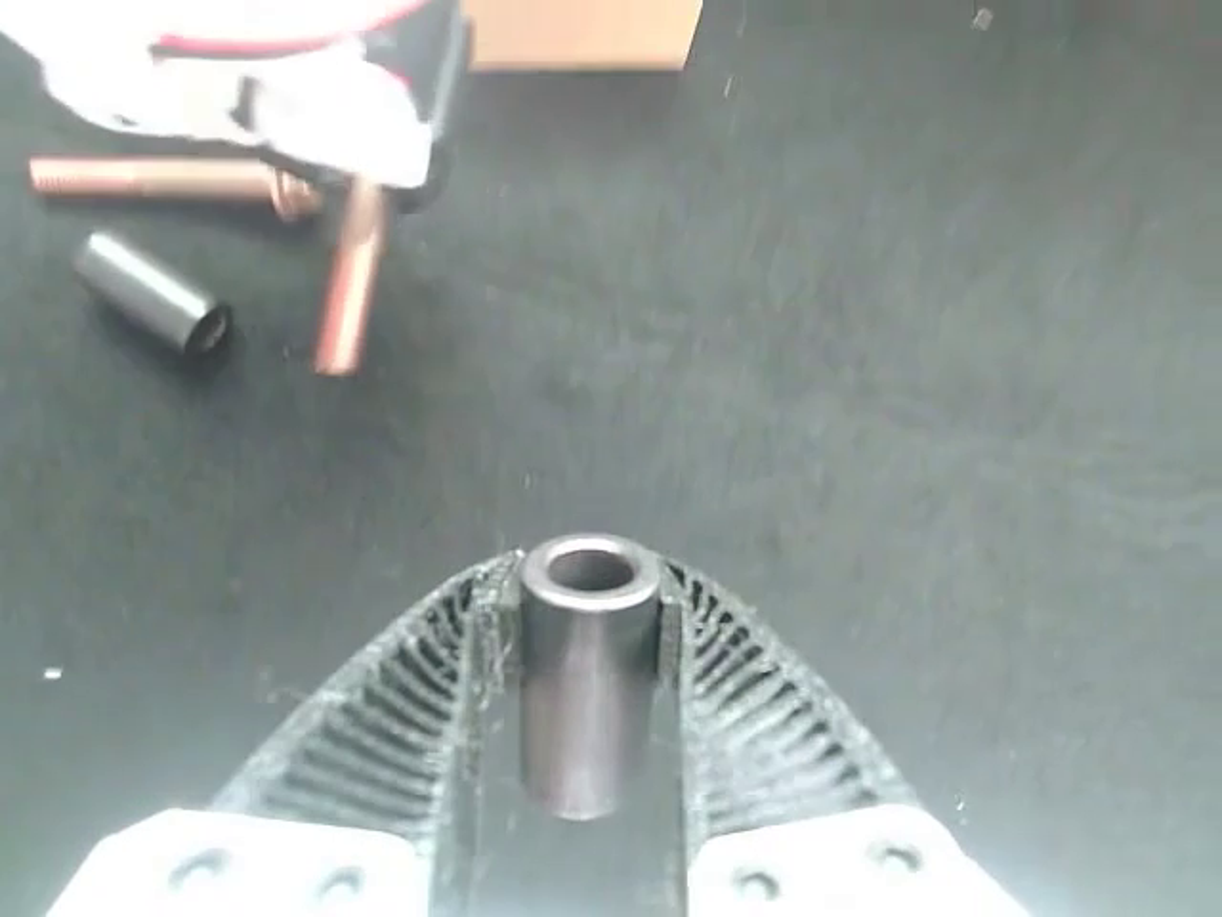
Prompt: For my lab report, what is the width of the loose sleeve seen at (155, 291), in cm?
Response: Approximately 1.7 cm.

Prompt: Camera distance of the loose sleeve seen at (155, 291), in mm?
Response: Approximately 217 mm.

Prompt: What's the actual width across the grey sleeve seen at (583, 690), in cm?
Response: Approximately 2.0 cm.

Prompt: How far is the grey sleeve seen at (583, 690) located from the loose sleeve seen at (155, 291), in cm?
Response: Approximately 16.6 cm.

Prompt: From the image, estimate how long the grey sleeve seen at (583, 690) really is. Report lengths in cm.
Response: Approximately 4.3 cm.

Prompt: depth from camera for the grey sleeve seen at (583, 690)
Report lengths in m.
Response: Approximately 0.121 m.

